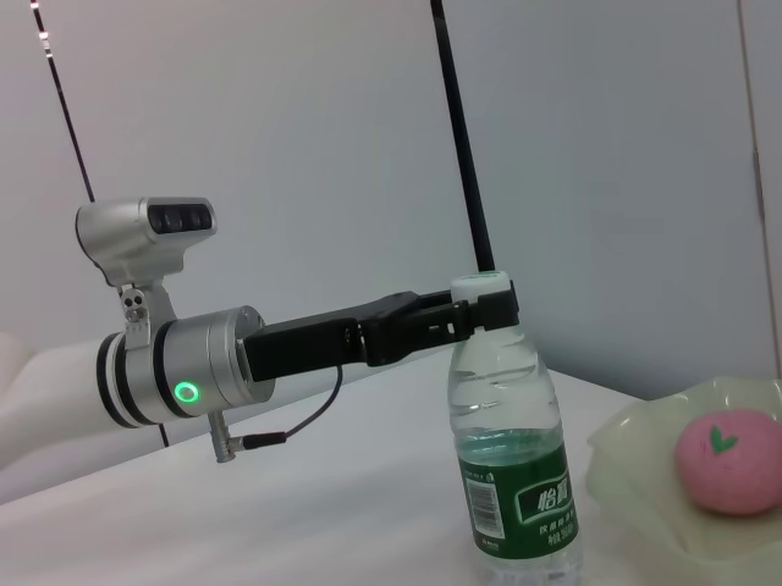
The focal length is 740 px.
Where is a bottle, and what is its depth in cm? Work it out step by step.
Position in the image: (506, 424)
Edges: (460, 468), (565, 450)
Size in pixels = sqrt((565 - 460)**2 + (468 - 450)**2) = 107 px
Real size ~ 5.7 cm
Distance = focal length * real size / size in pixels = 740 * 5.7 / 107 = 39.4 cm
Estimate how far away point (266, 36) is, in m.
0.764
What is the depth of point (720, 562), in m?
0.405
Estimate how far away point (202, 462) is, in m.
0.703
